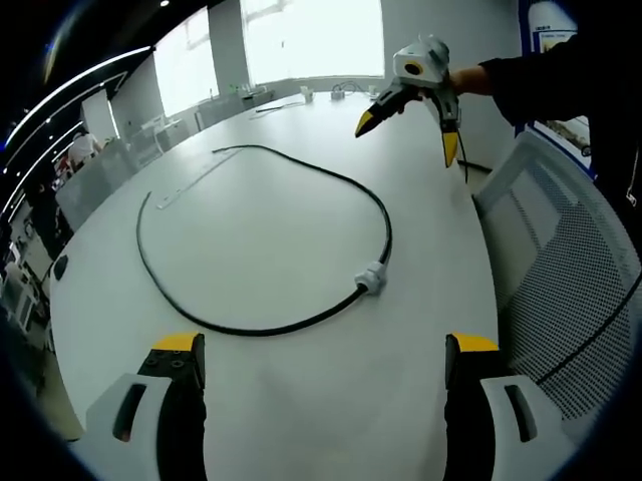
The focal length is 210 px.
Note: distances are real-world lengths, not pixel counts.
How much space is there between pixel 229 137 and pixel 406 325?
32.81 inches

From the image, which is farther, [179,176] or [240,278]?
[179,176]

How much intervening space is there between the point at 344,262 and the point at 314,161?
27.6 centimetres

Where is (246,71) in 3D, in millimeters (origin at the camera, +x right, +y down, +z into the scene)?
(-1055, -2301, 1997)

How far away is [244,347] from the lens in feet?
0.55

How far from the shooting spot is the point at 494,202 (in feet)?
0.87

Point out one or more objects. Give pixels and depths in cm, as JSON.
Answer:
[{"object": "gland", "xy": [370, 277], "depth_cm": 19.6}]

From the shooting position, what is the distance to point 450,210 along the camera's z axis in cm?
28.3

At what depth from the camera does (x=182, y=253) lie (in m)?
0.26

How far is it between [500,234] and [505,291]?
9.6 cm

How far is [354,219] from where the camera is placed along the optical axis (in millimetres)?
280

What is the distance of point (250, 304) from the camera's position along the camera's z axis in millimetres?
199

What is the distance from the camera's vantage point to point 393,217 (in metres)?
0.28

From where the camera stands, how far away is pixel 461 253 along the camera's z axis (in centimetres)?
22.5

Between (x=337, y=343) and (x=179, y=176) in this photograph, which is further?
(x=179, y=176)

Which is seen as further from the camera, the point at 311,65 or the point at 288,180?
the point at 311,65

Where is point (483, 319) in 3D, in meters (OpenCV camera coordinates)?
(0.161, 0.077, 0.162)

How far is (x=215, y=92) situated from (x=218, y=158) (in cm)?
306.0
